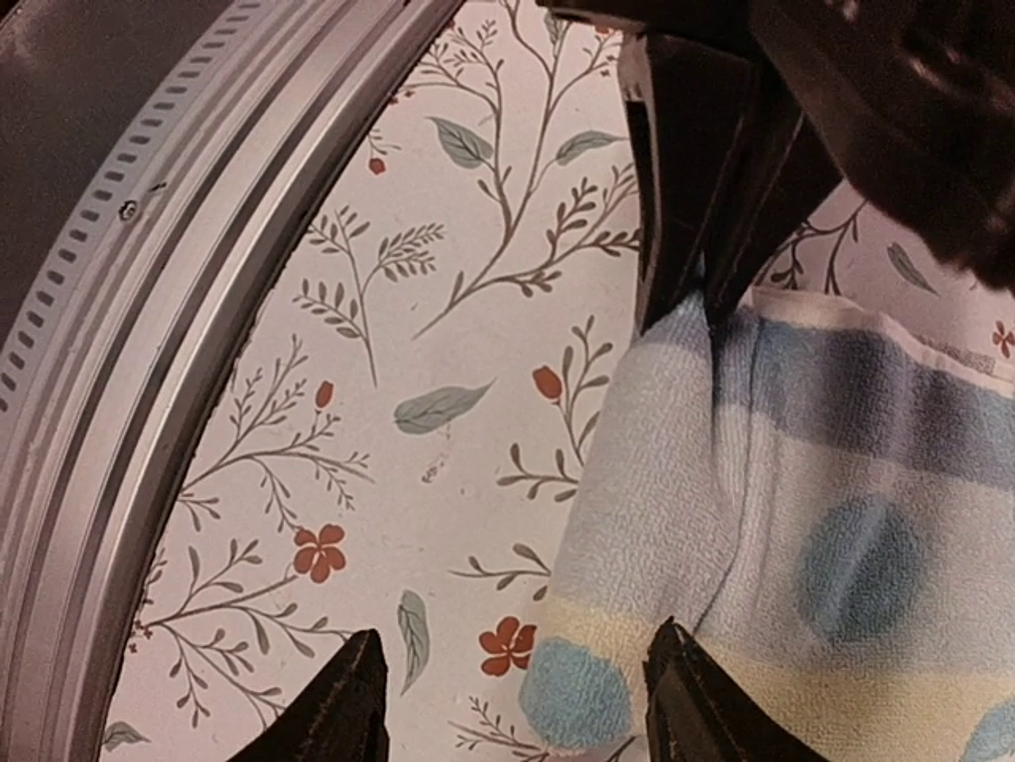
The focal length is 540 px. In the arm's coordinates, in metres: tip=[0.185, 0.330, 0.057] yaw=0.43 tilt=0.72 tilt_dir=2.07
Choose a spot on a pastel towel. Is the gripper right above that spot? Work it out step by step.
Pastel towel: at (798, 491)
Going straight down, the gripper lands at: (526, 615)
Error right in the picture ≈ 0.074 m
Error up in the picture ≈ 0.030 m
Picture right, in the arm's axes = (cos(yaw), sin(yaw)) = (cos(0.43), sin(0.43)) = (0.909, 0.417)
Picture up, in the arm's axes = (-sin(yaw), cos(yaw)) = (-0.417, 0.909)
Move = error right × picture right + error up × picture up = 0.074 × (0.909, 0.417) + 0.030 × (-0.417, 0.909) = (0.055, 0.058) m
New position = tip + move = (0.185, 0.330) + (0.055, 0.058) = (0.240, 0.388) m
Length of the move = √(0.055² + 0.058²) = 0.080 m
Lined up (within 0.02 m)? 0.080 ≥ 0.02, so no
